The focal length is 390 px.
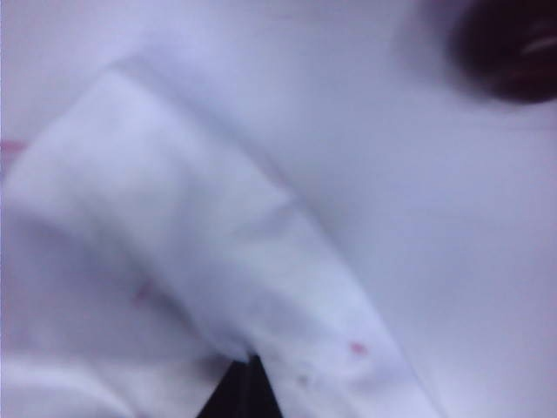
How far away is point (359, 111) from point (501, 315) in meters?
0.066

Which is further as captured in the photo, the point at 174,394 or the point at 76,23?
the point at 174,394

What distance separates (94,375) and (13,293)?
0.109ft

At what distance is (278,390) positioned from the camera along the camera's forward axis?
0.110m

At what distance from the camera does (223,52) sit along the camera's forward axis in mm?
85

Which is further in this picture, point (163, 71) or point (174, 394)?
point (174, 394)

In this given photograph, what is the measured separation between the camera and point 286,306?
0.345 feet

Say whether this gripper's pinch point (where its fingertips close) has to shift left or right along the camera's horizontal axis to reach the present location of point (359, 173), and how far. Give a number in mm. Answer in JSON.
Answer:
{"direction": "right", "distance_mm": 27}

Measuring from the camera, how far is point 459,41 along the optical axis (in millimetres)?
89

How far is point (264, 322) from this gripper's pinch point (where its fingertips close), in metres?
0.013

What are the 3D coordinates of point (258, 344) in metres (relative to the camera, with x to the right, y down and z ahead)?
(-0.007, 0.037, 0.109)

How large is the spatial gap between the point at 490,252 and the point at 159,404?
4.03 inches

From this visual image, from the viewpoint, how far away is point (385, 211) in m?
0.096

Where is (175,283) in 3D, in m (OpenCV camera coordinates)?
(-0.030, 0.021, 0.110)

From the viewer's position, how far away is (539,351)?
0.107 m

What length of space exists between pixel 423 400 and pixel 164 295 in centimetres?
7.7

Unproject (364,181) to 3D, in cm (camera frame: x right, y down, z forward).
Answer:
(1.9, -0.6, 9.4)

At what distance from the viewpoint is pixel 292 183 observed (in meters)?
0.096

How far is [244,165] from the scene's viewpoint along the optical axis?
10.2 cm

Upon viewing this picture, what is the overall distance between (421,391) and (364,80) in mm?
84

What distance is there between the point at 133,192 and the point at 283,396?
7.0 centimetres

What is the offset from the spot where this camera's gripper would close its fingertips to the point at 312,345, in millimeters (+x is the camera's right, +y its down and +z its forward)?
(16, -1, 10)

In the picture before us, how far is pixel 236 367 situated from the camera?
9.0cm
